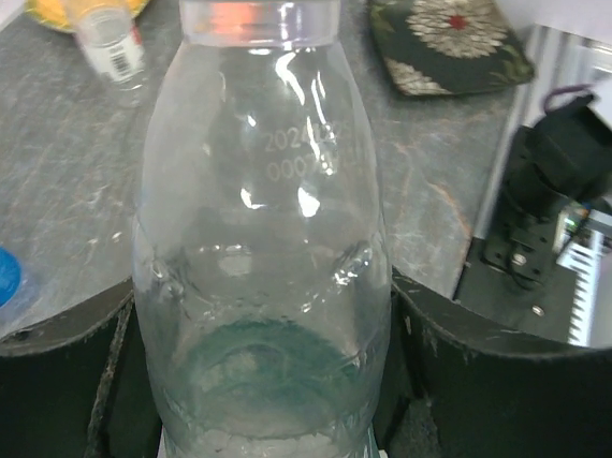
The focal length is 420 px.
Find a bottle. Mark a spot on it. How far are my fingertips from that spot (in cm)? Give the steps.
Where the fingertips would meet: pixel (270, 254), depth ≈ 14.9 cm
Bottle: pixel (107, 34), depth ≈ 44.3 cm
Ahead = object depth - fingertip depth = 44.3 - 14.9 = 29.4 cm
Right of the fingertips ≈ -17.5 cm
Down from the fingertips ≈ -19.6 cm
Straight-line distance = √(ahead² + right² + down²) = √(29.4² + (-17.5)² + (-19.6)²) = 39.4 cm
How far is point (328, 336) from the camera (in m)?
0.078
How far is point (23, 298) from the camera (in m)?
0.430
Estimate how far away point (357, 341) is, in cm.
8.2
